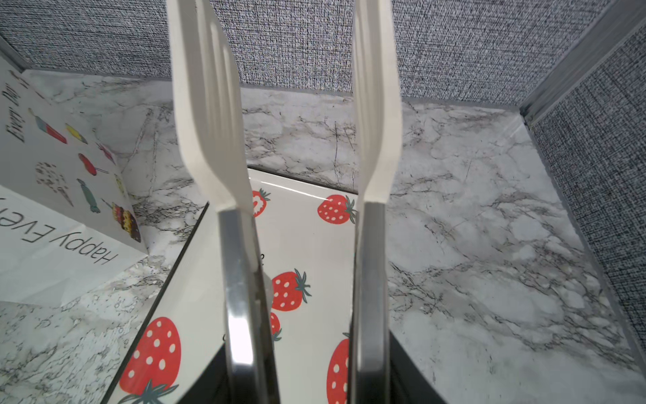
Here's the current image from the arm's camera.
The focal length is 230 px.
Question: In three-dimensional space, how far apart are point (280, 99) and the strawberry-printed tray at pixel (308, 237)? Use a full sentence.
Answer: The 3D distance between point (280, 99) and the strawberry-printed tray at pixel (308, 237) comes to 0.298 m.

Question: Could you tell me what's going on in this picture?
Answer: A gripper with two pale-tipped fingers hangs over a flat white item printed with red strawberries on a marble-patterned surface, with a white printed box or bag at the left and grey fabric-like panels around.

Question: Say whether the strawberry-printed tray at pixel (308, 237) is located less than 0.57 m from the camera that shot this.
Answer: Yep

Question: Point (280, 99) is how far from the camera? Use a full sentence.
Answer: Point (280, 99) sits 0.488 m from the camera.

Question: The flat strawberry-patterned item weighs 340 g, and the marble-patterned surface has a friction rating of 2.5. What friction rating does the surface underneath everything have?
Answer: 2.5

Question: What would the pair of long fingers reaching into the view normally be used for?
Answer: Gripping and picking up objects

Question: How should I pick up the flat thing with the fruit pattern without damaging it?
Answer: Hold it gently by its edges and keep it level so that its printed face doesn't get scratched.

